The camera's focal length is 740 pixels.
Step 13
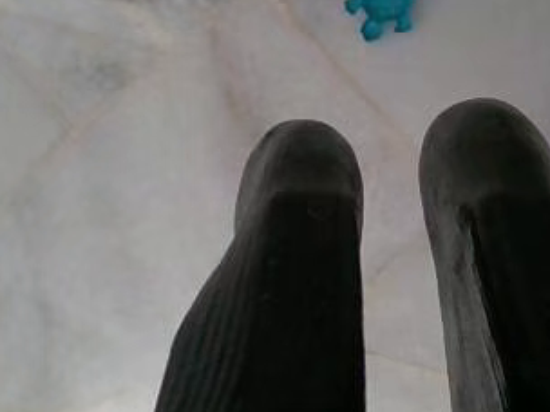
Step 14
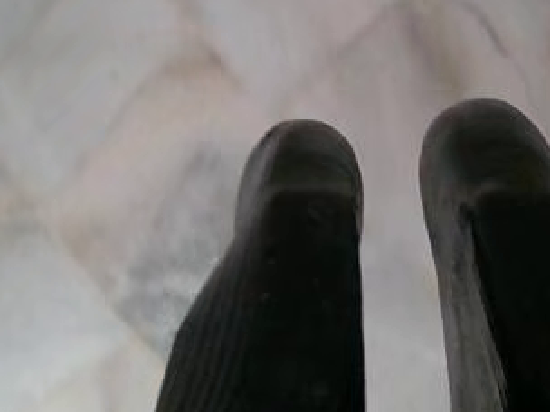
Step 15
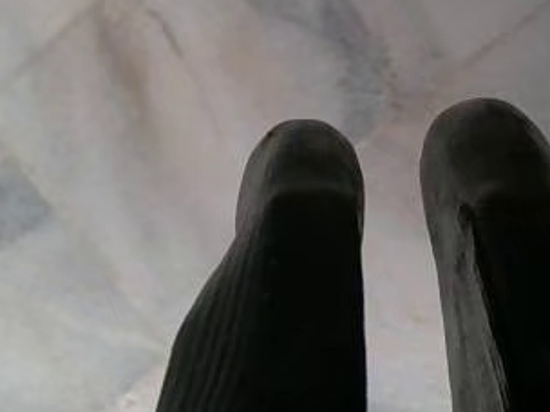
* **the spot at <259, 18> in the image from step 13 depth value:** 74.5 centimetres
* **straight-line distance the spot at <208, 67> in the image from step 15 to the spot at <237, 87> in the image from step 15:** 3.6 centimetres
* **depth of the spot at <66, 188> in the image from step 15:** 79.8 centimetres
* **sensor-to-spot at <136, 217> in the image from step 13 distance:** 79.6 centimetres
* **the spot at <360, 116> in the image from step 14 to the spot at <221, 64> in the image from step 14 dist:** 15.8 centimetres
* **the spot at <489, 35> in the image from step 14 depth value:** 69.2 centimetres
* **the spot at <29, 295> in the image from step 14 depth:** 85.3 centimetres
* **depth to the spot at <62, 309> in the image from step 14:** 84.2 centimetres
